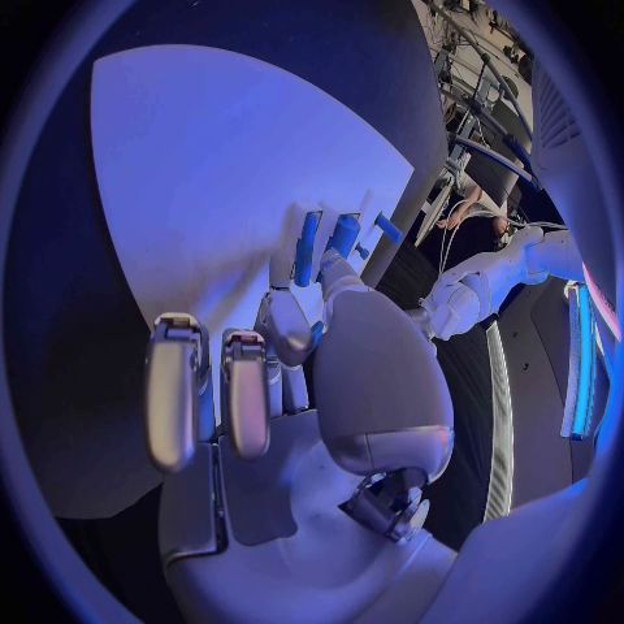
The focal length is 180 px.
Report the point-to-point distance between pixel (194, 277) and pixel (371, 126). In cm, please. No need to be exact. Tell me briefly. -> Around 17cm, point to point.
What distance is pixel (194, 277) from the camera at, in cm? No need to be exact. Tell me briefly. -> Close to 9cm.
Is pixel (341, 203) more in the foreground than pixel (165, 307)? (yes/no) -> No.
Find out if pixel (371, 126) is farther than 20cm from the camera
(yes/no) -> No.
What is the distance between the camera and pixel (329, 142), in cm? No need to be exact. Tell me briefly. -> 10cm.
